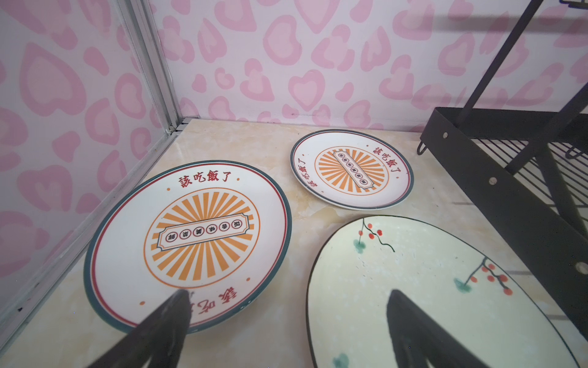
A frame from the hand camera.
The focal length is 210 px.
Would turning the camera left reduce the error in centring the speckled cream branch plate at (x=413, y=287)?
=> No
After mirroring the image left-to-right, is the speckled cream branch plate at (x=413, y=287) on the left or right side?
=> Left
